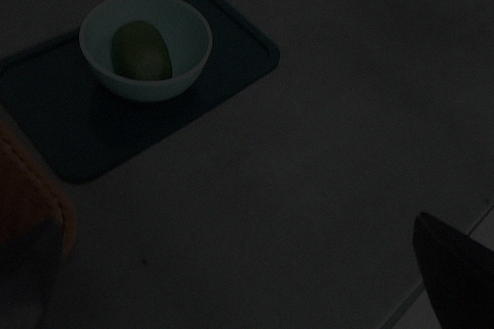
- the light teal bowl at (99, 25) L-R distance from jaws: Left by 0.137 m
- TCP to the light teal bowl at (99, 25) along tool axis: 0.383 m
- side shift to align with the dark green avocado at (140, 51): Left by 0.093 m
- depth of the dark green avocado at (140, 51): 0.466 m
